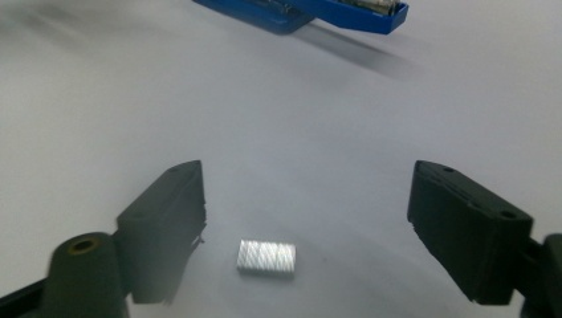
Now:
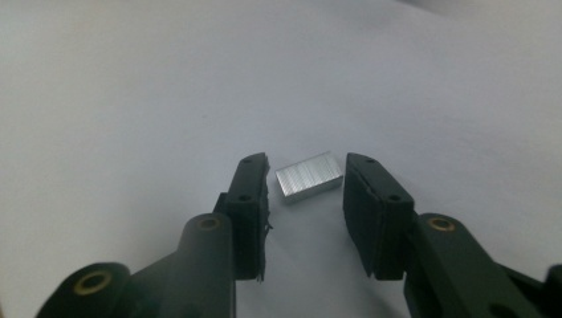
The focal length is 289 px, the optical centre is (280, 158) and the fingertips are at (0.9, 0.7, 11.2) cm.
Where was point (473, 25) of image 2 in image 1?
[418, 85]
